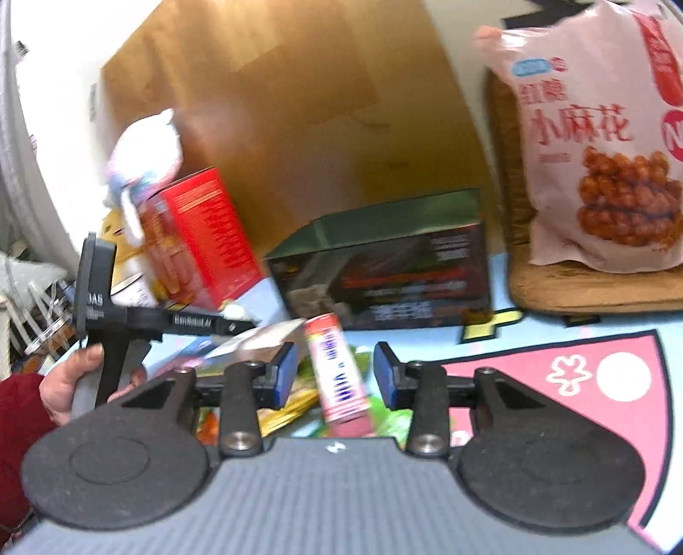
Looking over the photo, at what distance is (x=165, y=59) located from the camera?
393 millimetres

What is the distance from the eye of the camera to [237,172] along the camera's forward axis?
46.4 centimetres

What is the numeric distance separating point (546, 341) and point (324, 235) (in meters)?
0.232

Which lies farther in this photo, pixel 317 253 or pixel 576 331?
pixel 317 253

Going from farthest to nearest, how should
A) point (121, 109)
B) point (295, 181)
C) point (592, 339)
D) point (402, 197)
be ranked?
point (121, 109) > point (295, 181) > point (402, 197) > point (592, 339)

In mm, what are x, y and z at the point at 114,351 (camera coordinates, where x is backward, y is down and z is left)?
(-197, 59, 167)

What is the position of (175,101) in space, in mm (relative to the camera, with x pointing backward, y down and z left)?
(-439, -296, 271)

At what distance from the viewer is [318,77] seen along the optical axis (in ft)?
1.053

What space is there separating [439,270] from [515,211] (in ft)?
0.546

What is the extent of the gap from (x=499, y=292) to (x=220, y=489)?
28.0 cm

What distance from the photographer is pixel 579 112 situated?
0.173 meters

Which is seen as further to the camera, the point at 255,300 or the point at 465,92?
the point at 255,300

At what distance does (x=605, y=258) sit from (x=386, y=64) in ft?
0.934

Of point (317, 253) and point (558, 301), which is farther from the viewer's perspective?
point (317, 253)

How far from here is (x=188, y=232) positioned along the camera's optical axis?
0.406 metres

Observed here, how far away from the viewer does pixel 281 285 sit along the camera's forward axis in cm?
31.2

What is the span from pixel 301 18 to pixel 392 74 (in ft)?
0.445

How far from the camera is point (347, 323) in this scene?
0.958ft

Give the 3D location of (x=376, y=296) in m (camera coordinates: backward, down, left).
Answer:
(-0.262, 0.018, -0.036)

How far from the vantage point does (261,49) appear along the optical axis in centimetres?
32.9

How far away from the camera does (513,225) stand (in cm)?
31.9

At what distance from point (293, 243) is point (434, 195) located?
0.160 metres

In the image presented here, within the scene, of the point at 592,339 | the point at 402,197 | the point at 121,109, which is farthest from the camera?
the point at 121,109
